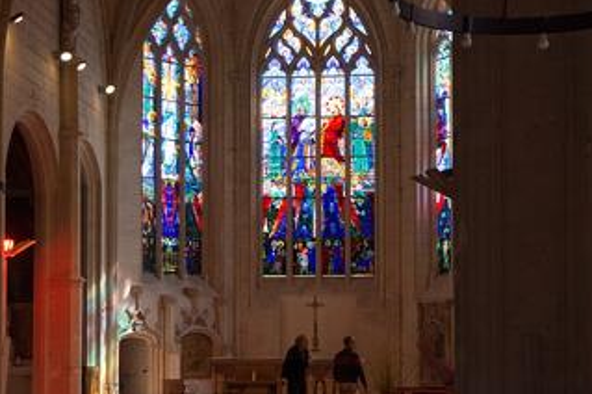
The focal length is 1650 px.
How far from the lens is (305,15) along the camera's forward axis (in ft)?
132

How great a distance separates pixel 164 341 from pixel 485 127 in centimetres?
2048

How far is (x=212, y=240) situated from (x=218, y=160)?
1.93m

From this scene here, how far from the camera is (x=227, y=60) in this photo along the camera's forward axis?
40.0 m

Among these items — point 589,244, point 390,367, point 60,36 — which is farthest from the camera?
point 390,367

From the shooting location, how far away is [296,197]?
4011 cm

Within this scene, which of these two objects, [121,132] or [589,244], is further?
[121,132]

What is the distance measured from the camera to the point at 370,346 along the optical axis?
127 feet

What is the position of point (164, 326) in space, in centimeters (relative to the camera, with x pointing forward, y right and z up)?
(3773, -300, -294)

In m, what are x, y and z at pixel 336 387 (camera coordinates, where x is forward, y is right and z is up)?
(35.65, 0.88, -4.09)

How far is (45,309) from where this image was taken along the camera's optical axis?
3192 centimetres

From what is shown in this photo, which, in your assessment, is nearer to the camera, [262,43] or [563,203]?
[563,203]

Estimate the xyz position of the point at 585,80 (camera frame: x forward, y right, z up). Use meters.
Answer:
(16.16, 2.85, 1.14)

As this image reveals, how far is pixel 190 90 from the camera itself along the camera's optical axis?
130 feet

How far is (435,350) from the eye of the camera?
123ft

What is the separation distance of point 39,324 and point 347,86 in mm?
11251

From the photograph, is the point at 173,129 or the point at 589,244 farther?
the point at 173,129

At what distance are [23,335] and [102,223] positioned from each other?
2892mm

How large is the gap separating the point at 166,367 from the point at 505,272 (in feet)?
67.8

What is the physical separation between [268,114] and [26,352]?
30.8 ft

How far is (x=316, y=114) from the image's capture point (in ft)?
132

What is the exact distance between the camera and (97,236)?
34.9 m

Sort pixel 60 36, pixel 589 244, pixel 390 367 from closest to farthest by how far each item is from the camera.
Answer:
pixel 589 244
pixel 60 36
pixel 390 367
